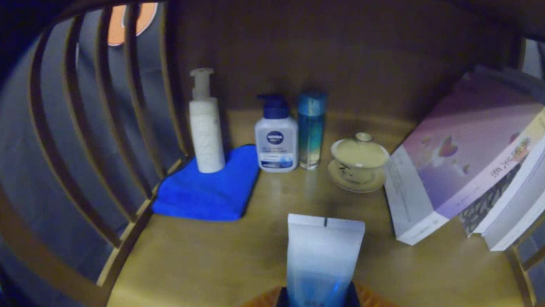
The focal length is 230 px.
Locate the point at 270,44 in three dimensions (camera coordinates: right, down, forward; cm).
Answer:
(-1.2, -17.5, 28.3)

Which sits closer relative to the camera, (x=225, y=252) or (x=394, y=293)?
(x=394, y=293)

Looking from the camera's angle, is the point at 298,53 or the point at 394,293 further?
the point at 298,53

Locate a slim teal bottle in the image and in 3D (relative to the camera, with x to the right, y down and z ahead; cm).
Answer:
[310, 129], at (5.2, -4.0, 32.1)

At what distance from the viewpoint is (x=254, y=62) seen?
304 millimetres

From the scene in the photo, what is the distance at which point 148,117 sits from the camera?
0.940ft

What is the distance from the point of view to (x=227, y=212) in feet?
0.904

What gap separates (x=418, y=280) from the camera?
167mm

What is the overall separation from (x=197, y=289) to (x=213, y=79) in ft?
1.032

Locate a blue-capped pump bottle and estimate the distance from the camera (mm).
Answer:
(275, 136), 317 mm

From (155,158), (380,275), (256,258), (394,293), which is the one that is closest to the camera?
(394,293)

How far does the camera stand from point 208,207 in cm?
28.2

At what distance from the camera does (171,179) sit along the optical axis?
0.308m

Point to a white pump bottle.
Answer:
[206, 123]

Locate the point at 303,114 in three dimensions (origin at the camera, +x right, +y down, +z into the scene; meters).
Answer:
(0.040, -0.061, 0.308)

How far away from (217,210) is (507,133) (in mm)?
335

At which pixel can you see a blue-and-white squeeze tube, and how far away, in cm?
(317, 279), 11.1 cm

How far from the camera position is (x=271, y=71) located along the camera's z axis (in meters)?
0.308

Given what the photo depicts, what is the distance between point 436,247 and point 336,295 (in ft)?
0.613

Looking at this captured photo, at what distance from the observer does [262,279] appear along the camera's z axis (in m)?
0.198

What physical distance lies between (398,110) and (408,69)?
0.247ft

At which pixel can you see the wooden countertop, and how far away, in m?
(199, 265), 0.218 m

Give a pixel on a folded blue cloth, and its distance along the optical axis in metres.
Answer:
(210,187), 0.307 metres
